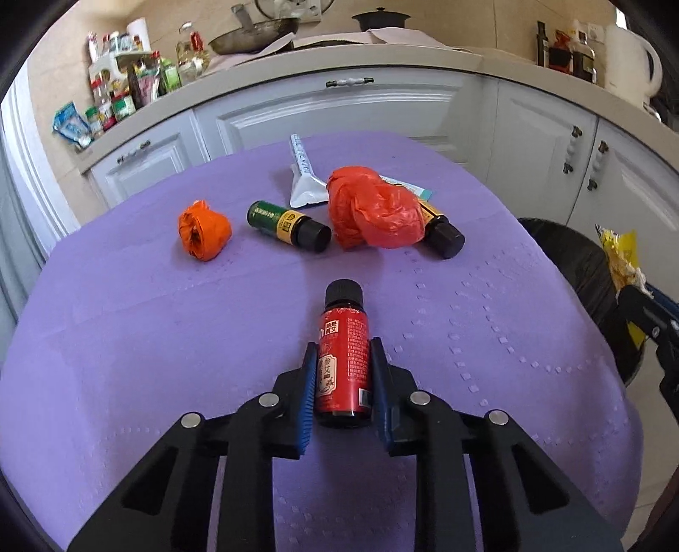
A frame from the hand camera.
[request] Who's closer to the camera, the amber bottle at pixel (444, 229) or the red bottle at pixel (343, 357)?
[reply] The red bottle, it seems.
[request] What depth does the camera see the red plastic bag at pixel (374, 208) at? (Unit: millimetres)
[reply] It's 119 mm away.
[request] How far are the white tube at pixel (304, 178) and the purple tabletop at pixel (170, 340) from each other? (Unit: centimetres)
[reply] Around 16.9 cm.
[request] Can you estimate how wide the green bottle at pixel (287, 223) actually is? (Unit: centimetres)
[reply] It measures about 2.3 cm.
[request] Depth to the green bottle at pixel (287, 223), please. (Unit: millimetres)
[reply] Somewhere near 171 mm.
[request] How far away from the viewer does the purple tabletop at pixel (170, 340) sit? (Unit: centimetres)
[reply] I'd estimate 13.8 cm.
